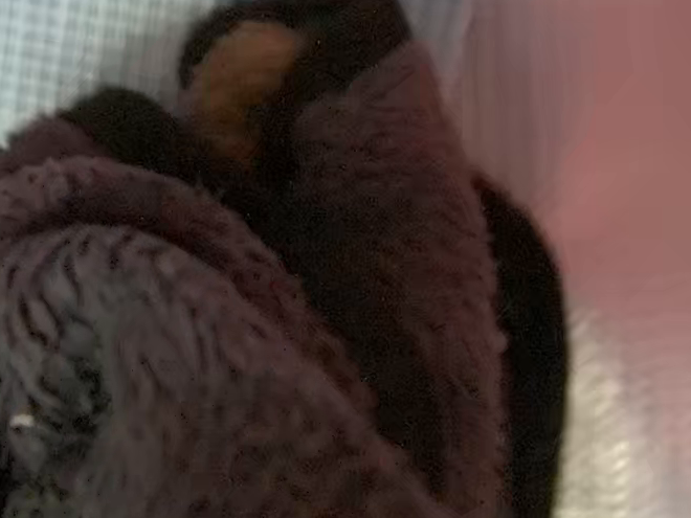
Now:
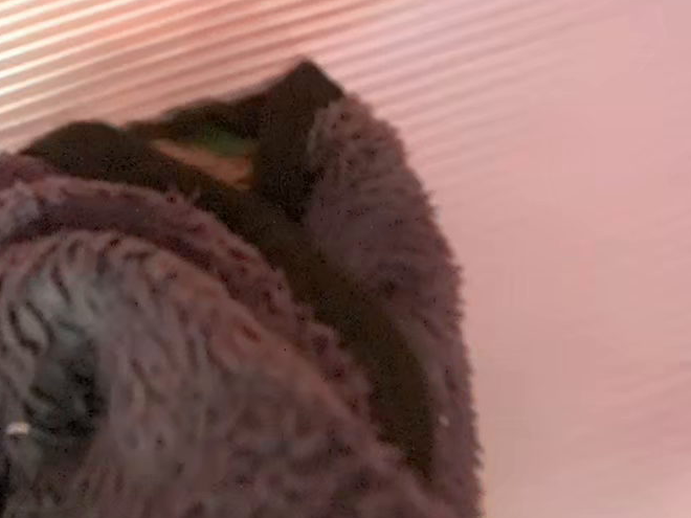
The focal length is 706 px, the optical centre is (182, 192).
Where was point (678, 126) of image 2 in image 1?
out of view
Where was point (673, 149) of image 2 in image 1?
out of view
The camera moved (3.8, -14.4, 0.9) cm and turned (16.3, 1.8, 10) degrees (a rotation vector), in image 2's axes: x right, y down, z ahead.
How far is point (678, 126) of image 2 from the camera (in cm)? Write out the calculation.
In image 1: out of view, so can't triangulate
Depth ≈ 12.4 cm
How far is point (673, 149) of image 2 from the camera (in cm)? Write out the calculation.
In image 1: out of view, so can't triangulate
Depth ≈ 12.4 cm
